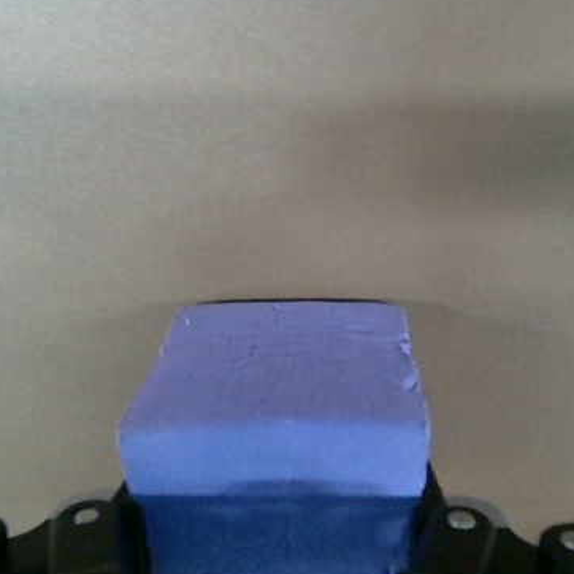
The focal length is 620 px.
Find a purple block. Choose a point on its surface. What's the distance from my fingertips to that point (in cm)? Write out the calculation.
Where the fingertips would meet: at (289, 481), depth ≈ 16.4 cm
Purple block: at (276, 425), depth ≈ 11.9 cm
Ahead = object depth − fingertip depth = 11.9 − 16.4 = -4.5 cm
Right of the fingertips ≈ 0.0 cm
Down from the fingertips ≈ -2.8 cm
Total distance = √(ahead² + right² + down²) = √((-4.5)² + 0.0² + (-2.8)²) = 5.3 cm
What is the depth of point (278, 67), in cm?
15.0
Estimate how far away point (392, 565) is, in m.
0.127
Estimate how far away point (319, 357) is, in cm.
14.1
